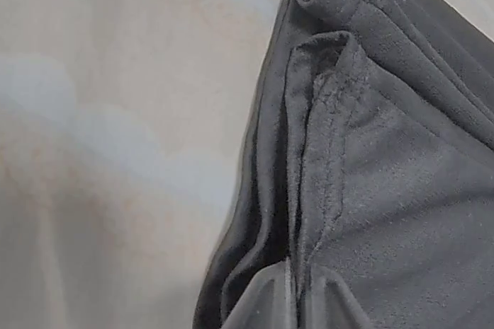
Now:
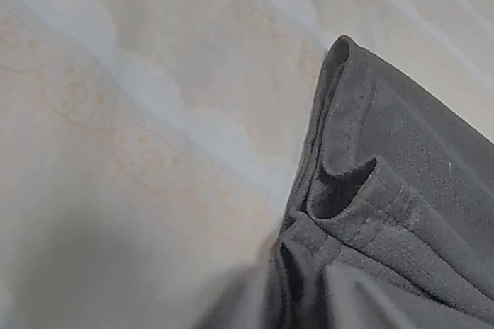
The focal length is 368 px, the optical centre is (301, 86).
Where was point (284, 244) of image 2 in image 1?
[273, 41]
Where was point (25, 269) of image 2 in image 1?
[69, 53]
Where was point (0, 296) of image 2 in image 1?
[48, 74]
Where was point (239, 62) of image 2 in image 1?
out of view
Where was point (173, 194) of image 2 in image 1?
[183, 3]
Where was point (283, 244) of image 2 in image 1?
[272, 42]
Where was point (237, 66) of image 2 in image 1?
out of view
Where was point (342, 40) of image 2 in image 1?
out of view
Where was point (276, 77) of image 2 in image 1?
out of view
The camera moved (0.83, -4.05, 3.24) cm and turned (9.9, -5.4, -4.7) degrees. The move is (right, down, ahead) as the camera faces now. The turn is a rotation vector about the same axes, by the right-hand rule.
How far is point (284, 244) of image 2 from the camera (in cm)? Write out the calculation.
Match in image 1: (273, 41)
Lens distortion: too large to triangulate
Estimated depth ≈ 10.5 cm
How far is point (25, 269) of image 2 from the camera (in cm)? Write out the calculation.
Match in image 1: (69, 53)
Lens distortion: too large to triangulate
Estimated depth ≈ 6.8 cm
